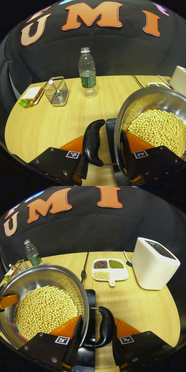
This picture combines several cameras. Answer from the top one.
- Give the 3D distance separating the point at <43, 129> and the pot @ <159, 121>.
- 0.374 m
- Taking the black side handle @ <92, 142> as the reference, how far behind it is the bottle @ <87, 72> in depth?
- 0.178 m
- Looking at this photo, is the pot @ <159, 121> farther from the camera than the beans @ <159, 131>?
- yes
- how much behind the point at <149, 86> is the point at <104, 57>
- 0.055 m
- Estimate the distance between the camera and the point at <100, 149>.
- 0.170 m
